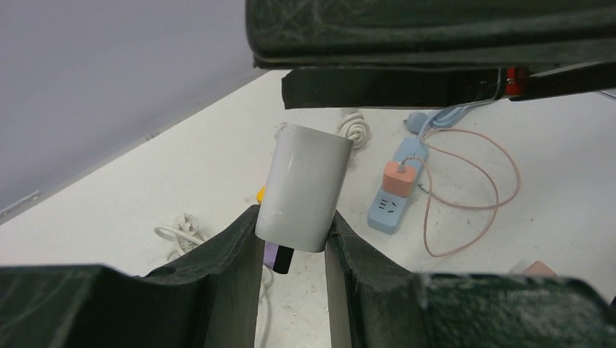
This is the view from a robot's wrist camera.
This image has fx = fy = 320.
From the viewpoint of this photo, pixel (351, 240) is 0.10m away.
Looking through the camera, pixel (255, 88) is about 0.70m away.
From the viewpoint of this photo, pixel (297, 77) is 0.14m away.
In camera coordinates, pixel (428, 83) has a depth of 0.14m.
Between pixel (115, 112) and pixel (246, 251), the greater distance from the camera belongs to pixel (115, 112).
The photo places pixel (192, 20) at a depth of 0.58m.
